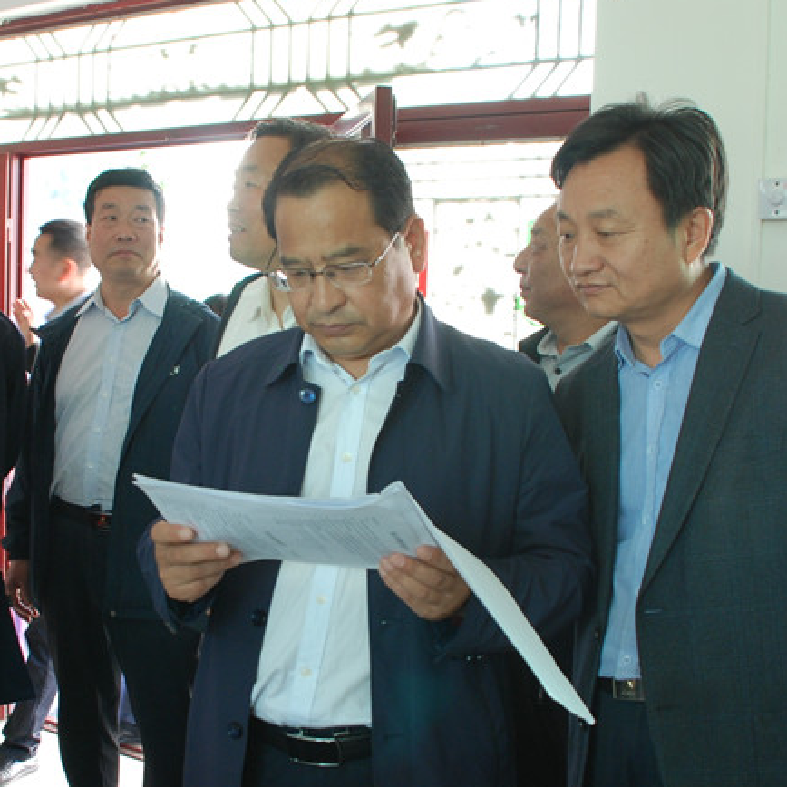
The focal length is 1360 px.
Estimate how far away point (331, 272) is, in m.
1.54
